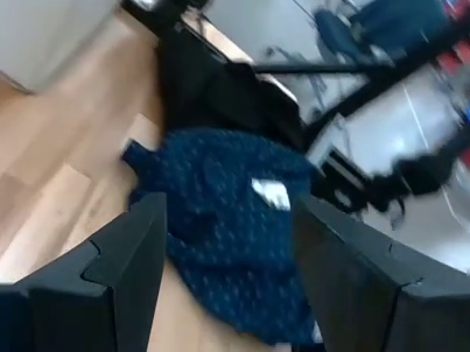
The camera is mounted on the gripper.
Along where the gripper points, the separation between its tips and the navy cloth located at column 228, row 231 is 11.1in.
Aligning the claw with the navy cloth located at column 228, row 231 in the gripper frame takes 0.9in right and 7.4in down.
